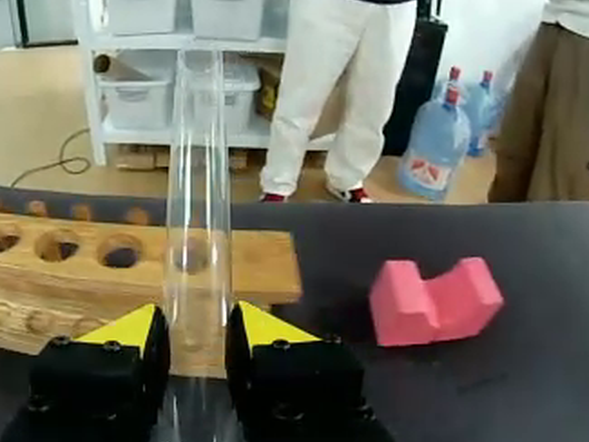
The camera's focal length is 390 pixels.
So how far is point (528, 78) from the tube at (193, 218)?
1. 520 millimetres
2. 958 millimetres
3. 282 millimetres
2.
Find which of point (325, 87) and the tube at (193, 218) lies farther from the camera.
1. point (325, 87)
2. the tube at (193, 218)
1.
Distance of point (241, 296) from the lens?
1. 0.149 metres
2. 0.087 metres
1.
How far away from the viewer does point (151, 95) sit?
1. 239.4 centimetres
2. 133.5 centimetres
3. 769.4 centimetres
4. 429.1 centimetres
2.
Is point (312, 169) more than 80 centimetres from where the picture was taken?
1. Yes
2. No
1.
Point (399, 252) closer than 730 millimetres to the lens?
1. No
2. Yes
2.
